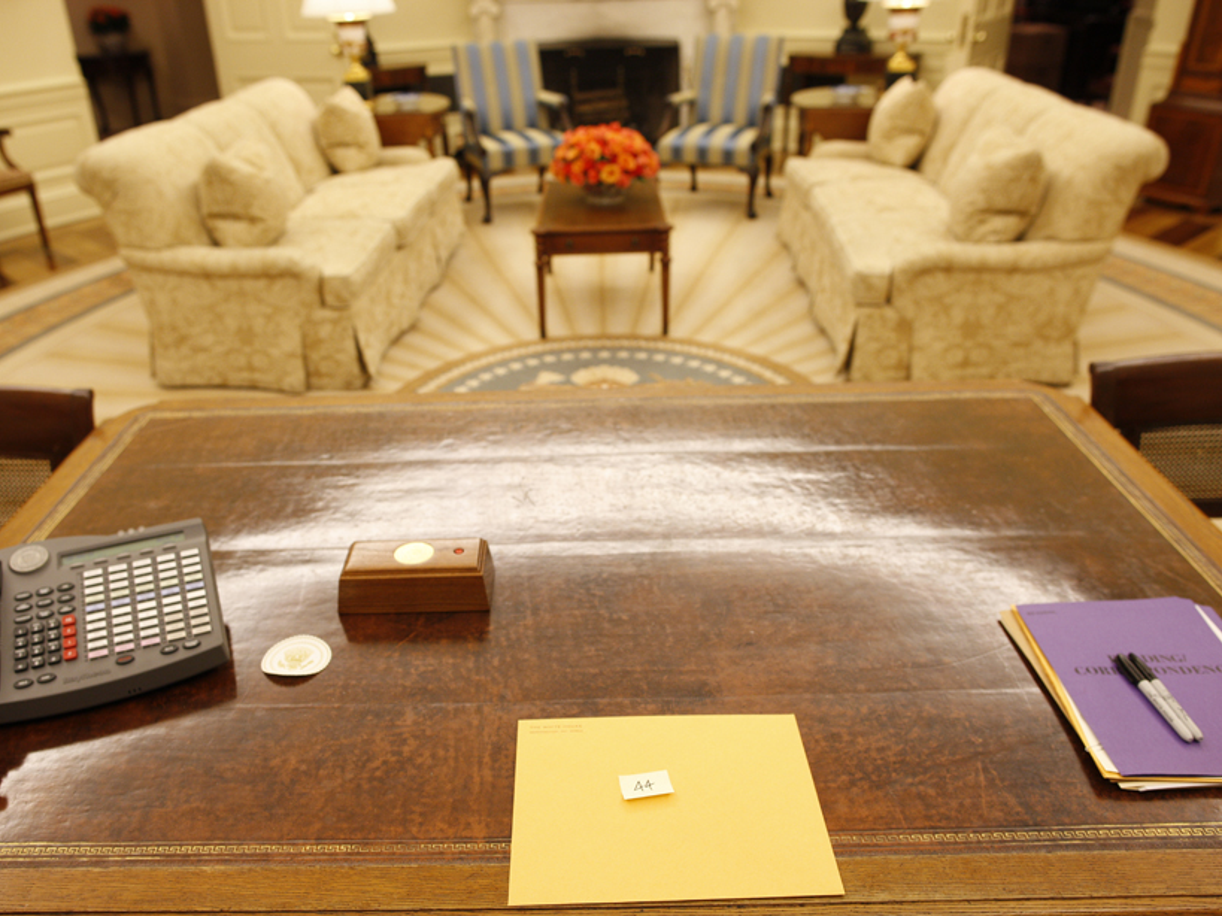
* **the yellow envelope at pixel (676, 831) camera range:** 108 centimeters
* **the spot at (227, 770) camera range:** 113 centimeters
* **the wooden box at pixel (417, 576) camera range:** 128 centimeters
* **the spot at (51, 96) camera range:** 513 centimeters
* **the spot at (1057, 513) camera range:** 141 centimeters
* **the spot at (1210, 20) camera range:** 441 centimeters
